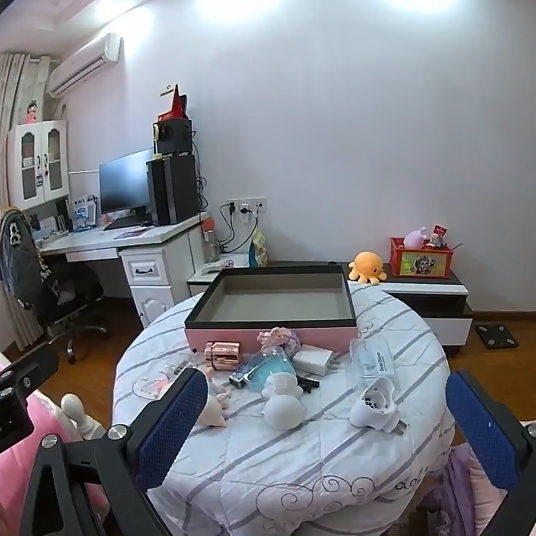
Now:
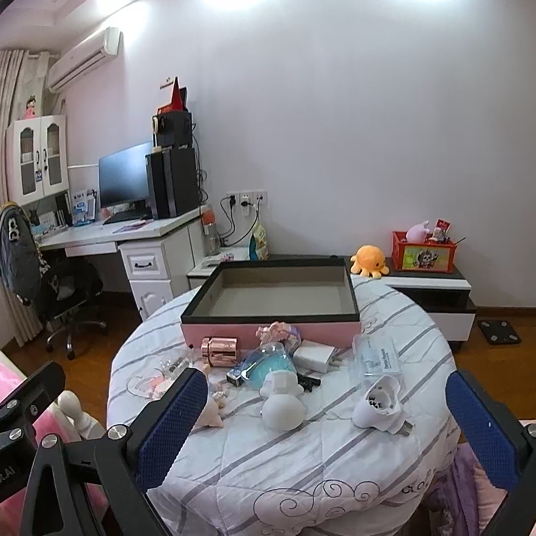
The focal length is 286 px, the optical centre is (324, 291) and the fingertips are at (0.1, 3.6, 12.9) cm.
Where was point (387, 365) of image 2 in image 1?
[382, 368]
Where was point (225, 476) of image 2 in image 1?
[229, 473]
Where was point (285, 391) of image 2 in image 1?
[285, 392]
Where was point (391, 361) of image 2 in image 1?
[386, 364]
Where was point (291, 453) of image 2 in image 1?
[291, 451]
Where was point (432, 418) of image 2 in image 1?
[425, 417]
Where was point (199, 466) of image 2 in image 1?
[203, 463]
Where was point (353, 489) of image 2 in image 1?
[350, 484]
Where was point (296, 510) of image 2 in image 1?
[296, 504]
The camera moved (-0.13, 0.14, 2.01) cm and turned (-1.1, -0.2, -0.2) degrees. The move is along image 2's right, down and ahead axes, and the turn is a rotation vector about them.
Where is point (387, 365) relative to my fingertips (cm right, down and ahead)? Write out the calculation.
Same point in image 1: (382, 368)
Lens distortion: small
Without the rotation = (382, 368) rotated by (1.1, 0.2, 0.2) degrees = (382, 362)
Shift in x = 382 - 387 = -5 px, too small to triangulate
Depth ≈ 35.1 cm
Right of the camera ≈ 8.1 cm
Down from the camera ≈ 9.5 cm
Offset = (right, down, depth) - fingertips = (8.1, 9.5, 35.1) - (0.1, 3.6, 12.9) = (8.0, 5.9, 22.2) cm
Is that point where the fingertips would close? no
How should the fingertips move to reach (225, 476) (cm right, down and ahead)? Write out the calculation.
Same point in image 1: (229, 473)
Lens distortion: too large to triangulate
Depth ≈ 23.3 cm
Right of the camera ≈ -10.1 cm
Down from the camera ≈ 18.9 cm
Offset = (right, down, depth) - fingertips = (-10.1, 18.9, 23.3) - (0.1, 3.6, 12.9) = (-10.2, 15.3, 10.4) cm
Is that point where the fingertips would close? no
